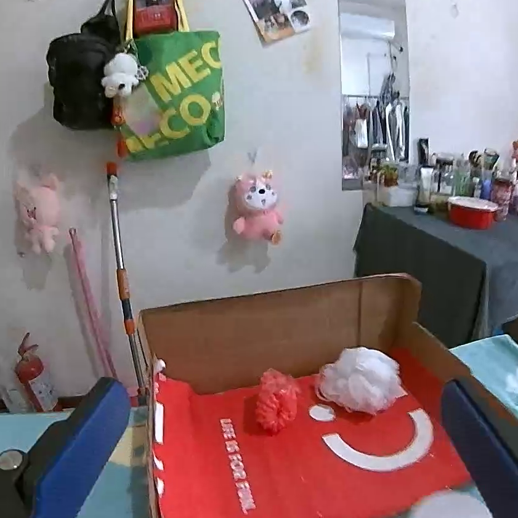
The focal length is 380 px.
Prompt: Which of the two, the red-orange pouf at column 277, row 400 or the white bath pouf at column 360, row 378, is longer in real life?
Response: white bath pouf

Prompt: Seen from the wrist camera, is moving the white bath pouf at column 360, row 378 toward the dresser at column 480, row 252 a move to the right or to the left?
Response: right

Prompt: When the dresser at column 480, row 252 is moved over to the red-orange pouf at column 277, row 400, does it end up farther from the camera or closer to it?
Response: closer

Prompt: Looking at the frame, which way is the white bath pouf at column 360, row 378 from the dresser at column 480, row 252, up or down?
Response: down

Prompt: Tell me whether the dresser at column 480, row 252 has to head closer to the camera or farther from the camera to reach the open cardboard box at column 277, row 332.
Response: closer

Prompt: Across the image, toward the open cardboard box at column 277, row 332, which way does the dresser at column 480, row 252 need to go? Left or right?
Response: left

Prompt: The dresser at column 480, row 252 is the goal; which way does the white bath pouf at column 360, row 378 move relative to the camera: farther or closer?
Response: farther

